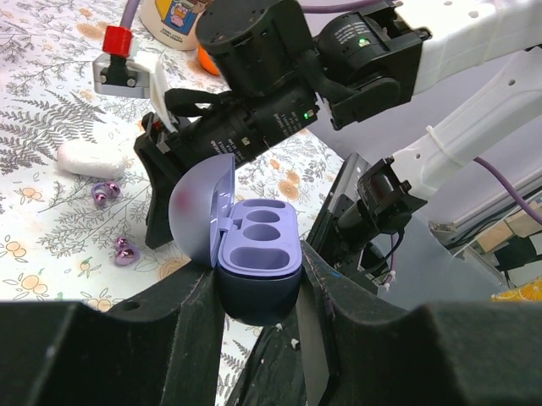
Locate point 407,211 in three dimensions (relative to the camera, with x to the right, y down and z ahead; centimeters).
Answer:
(19.4, 0.7, 44.6)

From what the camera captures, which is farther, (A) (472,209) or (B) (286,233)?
(A) (472,209)

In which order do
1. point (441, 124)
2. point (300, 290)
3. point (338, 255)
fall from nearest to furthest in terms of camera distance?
point (300, 290)
point (441, 124)
point (338, 255)

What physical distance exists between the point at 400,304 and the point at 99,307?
44.2 centimetres

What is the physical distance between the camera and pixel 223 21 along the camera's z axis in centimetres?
21.5

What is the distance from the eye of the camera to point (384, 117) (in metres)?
0.71

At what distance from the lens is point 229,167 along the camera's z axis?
0.13 metres

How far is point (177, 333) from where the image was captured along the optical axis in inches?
2.39

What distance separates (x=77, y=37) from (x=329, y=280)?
576mm

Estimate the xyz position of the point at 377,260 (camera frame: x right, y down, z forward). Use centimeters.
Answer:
(19.1, 9.3, 56.0)

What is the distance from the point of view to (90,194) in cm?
35.1

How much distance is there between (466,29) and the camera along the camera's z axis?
0.808 feet

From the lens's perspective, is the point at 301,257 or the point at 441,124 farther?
the point at 441,124

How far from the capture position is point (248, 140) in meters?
0.28

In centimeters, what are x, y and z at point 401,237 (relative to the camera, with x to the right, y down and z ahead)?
(21.7, 4.9, 52.3)

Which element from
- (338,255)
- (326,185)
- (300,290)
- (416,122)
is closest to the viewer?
(300,290)

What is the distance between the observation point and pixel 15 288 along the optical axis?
26.3 centimetres

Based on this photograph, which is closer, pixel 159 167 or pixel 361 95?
pixel 361 95

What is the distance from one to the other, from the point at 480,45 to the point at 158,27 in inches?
21.29

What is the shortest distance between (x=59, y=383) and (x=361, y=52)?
266 mm

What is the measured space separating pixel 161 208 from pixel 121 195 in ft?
0.31

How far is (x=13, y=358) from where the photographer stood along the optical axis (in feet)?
0.10

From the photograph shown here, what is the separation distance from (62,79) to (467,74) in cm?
67.4
